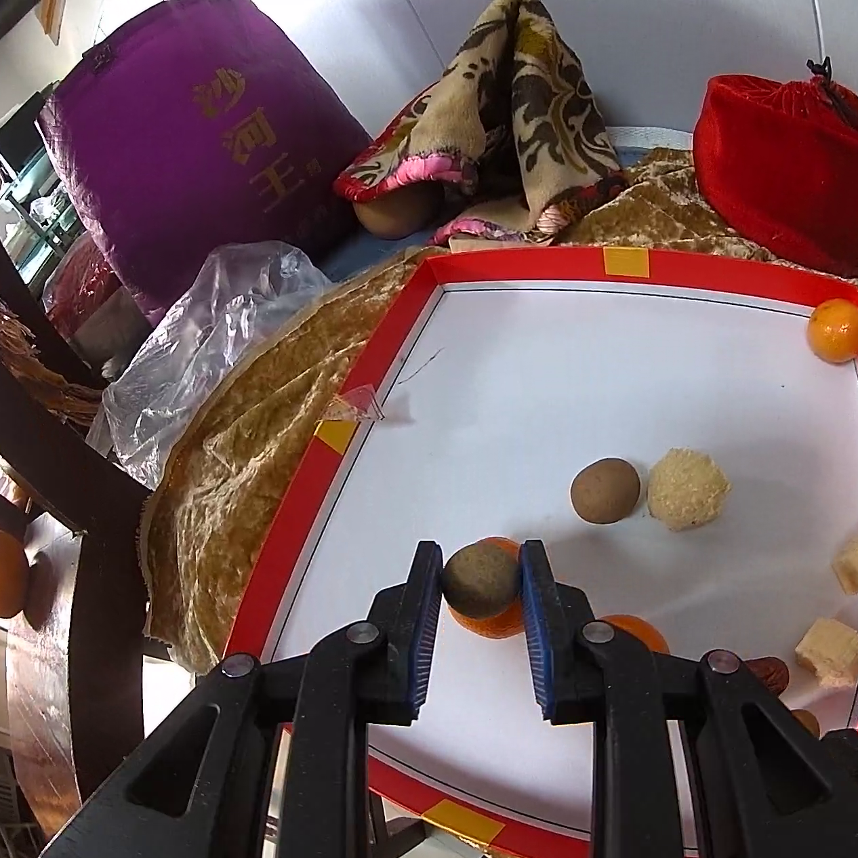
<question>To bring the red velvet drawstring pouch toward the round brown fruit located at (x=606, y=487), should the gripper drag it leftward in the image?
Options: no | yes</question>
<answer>yes</answer>
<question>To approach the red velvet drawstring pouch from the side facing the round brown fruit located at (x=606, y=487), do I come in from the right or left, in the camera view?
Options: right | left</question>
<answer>left</answer>
